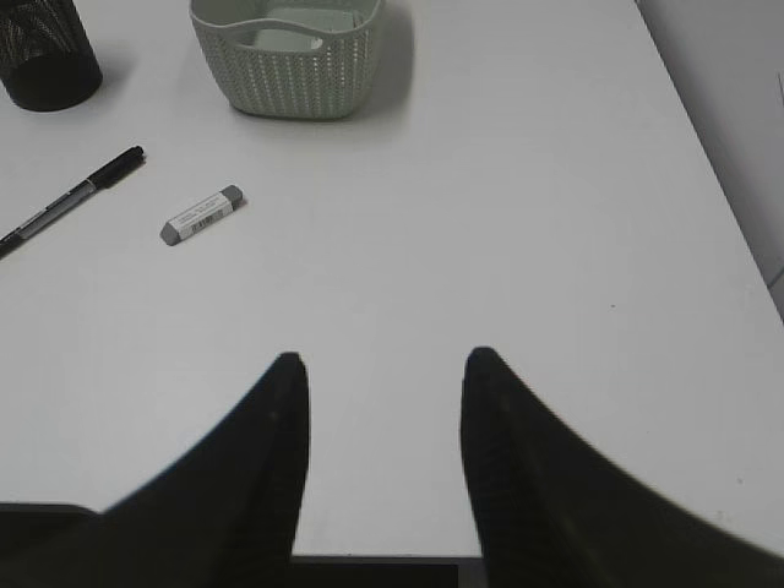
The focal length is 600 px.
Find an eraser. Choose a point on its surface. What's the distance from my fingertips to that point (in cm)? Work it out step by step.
Where the fingertips would meet: pixel (389, 397), depth ≈ 12.1 cm
Eraser: pixel (216, 207), depth ≈ 44.2 cm
Ahead = object depth - fingertip depth = 44.2 - 12.1 = 32.1 cm
Right of the fingertips ≈ -13.0 cm
Down from the fingertips ≈ -7.2 cm
Straight-line distance = √(ahead² + right² + down²) = √(32.1² + (-13.0)² + (-7.2)²) = 35.4 cm
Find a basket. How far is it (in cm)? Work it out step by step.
Location: (284, 58)
Edge pixels: (206, 59), (377, 59)
Apparent span = 377 - 206 = 171 px
Real span ≈ 13.6 cm
Distance from the camera = focal length × real span / apparent span = 600 × 13.6 / 171 = 47.7 cm
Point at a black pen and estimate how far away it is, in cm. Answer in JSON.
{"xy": [120, 165], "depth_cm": 46.9}
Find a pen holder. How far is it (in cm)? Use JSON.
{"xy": [50, 72], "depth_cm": 49.7}
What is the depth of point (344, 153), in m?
0.499
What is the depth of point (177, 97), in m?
0.535
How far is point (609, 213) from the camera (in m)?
0.465
